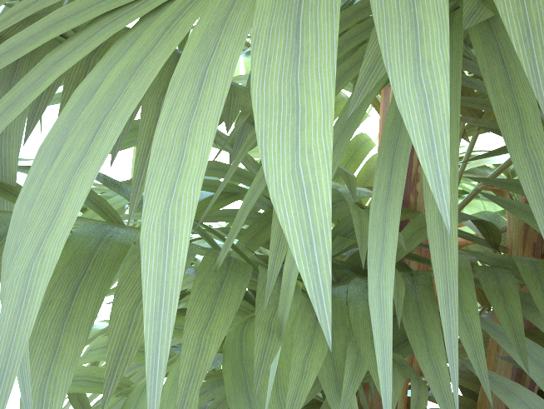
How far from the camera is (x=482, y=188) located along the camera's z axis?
386mm

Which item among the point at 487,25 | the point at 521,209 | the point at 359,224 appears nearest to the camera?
the point at 487,25

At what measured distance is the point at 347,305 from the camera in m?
0.29

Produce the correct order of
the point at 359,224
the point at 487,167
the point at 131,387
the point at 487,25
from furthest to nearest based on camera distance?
the point at 487,167 > the point at 131,387 > the point at 359,224 > the point at 487,25

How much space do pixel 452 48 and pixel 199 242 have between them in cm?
30

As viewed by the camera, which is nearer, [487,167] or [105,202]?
[105,202]

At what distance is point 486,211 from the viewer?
21.8 inches

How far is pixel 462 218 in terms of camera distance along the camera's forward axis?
1.13 feet

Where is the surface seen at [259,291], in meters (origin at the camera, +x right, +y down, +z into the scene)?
(0.00, 0.03, 0.23)

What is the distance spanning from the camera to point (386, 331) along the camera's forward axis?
0.66 ft

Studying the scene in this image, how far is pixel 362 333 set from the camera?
257mm

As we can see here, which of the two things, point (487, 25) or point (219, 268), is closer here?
point (487, 25)

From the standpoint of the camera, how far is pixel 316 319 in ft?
0.87

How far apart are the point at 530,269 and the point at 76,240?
0.18 m

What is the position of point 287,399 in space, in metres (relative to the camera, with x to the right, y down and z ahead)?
(0.00, 0.06, 0.23)

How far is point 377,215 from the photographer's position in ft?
0.67

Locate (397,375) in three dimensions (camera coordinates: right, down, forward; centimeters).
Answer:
(5, 6, 28)

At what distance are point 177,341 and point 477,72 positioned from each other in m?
0.22

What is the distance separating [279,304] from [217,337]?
21 mm

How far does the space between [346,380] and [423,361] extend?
3 cm

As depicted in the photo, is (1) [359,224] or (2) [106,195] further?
(2) [106,195]

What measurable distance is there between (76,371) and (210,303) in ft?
0.34

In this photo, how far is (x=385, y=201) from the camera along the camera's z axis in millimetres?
202
